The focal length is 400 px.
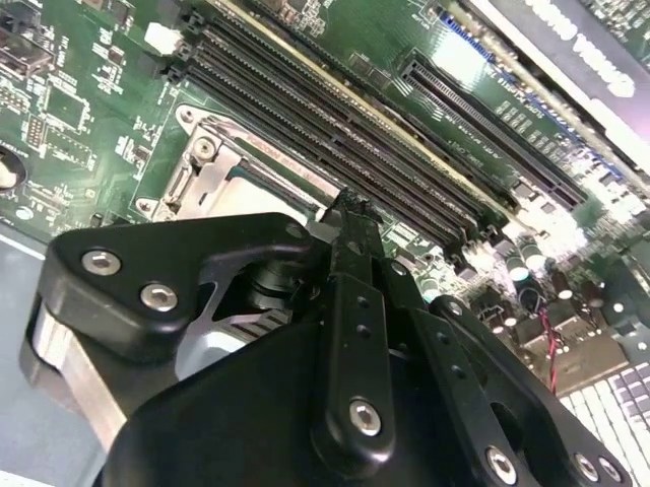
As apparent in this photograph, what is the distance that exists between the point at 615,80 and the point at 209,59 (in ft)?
0.410

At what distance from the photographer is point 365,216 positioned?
0.149m

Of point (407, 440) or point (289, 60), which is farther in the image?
point (289, 60)

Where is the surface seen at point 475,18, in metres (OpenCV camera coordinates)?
(0.028, -0.040, 0.072)

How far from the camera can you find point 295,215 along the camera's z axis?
17.9 centimetres

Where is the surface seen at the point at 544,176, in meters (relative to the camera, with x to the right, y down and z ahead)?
(0.084, -0.025, 0.152)

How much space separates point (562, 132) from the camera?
0.149 metres

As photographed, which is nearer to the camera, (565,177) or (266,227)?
(266,227)

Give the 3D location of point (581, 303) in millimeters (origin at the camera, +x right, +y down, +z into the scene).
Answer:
(123, 30, 190)

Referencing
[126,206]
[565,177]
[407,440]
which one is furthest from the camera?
[126,206]

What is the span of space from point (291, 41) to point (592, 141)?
10.1 cm

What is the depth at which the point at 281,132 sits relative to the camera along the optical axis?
16.1 cm

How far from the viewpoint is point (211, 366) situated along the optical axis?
0.225 ft

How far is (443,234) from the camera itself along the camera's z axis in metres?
0.181

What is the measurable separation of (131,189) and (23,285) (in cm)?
7.9

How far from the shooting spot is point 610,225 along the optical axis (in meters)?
0.173

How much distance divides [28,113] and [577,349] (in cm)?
27.4

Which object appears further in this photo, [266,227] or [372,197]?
[372,197]

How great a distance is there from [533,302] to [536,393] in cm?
10.6

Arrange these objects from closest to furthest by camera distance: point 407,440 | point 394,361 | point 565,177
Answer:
1. point 407,440
2. point 394,361
3. point 565,177

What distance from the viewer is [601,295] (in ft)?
0.617

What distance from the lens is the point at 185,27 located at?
131 millimetres

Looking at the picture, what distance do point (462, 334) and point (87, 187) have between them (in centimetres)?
18.0
